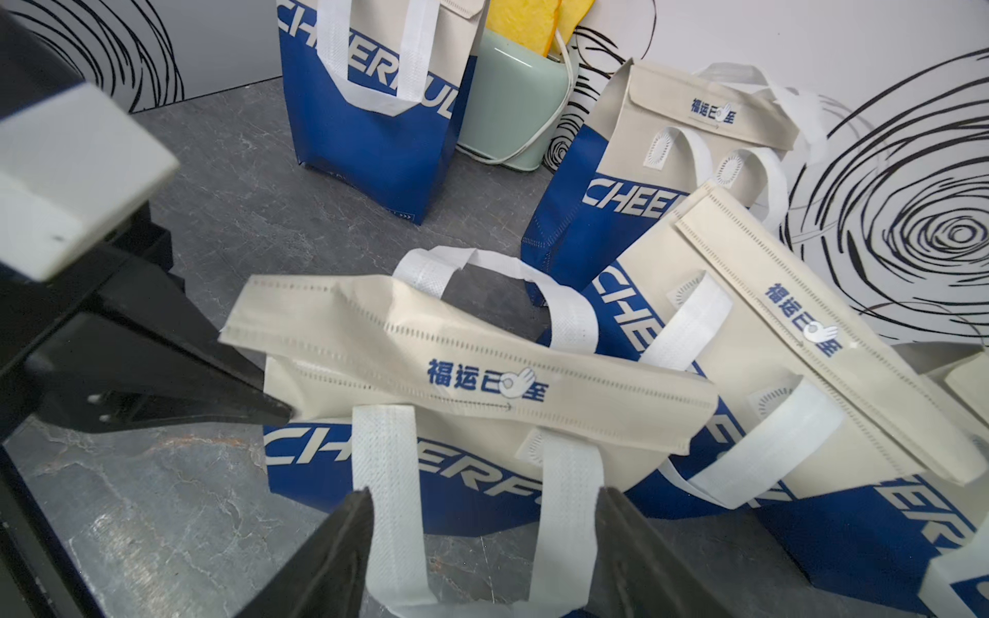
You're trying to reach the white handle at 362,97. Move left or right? Left.
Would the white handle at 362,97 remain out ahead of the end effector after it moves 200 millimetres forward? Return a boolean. True
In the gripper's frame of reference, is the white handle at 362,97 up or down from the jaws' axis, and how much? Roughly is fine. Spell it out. Up by one hundred seven millimetres.
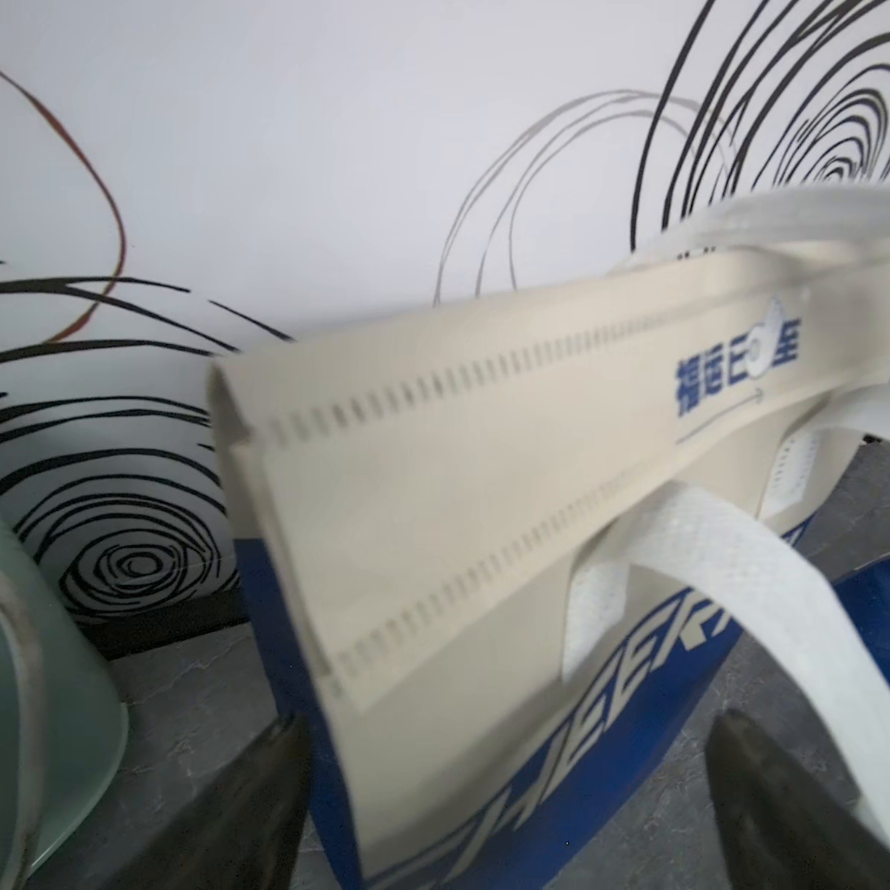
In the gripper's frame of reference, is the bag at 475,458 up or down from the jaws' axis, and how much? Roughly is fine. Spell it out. Up by fifty-eight millimetres.
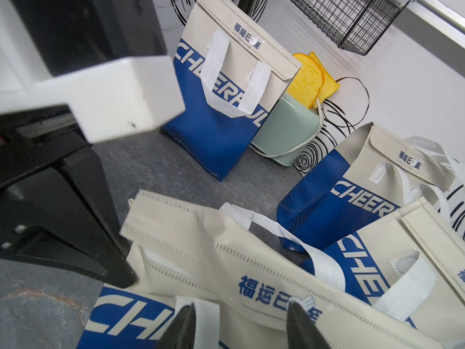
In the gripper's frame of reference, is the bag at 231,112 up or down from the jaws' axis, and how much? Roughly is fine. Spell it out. Up by thirty-nine millimetres.
